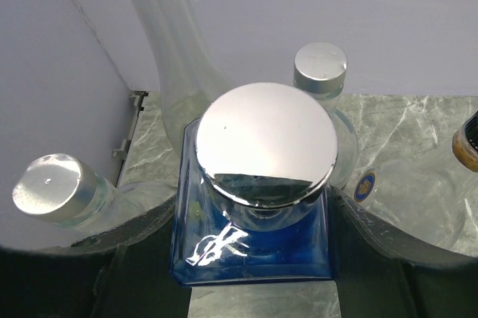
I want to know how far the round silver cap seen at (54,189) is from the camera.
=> Around 13.8 cm
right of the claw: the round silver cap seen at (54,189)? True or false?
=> False
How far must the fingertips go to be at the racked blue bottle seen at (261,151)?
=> Around 6.8 cm
